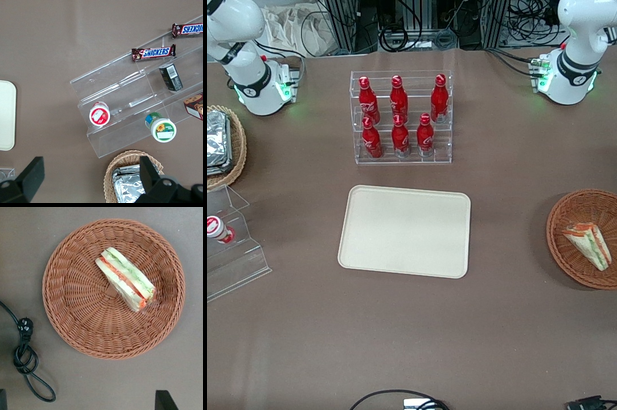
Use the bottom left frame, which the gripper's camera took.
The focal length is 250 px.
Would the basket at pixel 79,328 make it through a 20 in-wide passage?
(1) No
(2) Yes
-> (2) Yes
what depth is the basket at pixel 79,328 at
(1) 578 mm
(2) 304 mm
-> (1) 578 mm
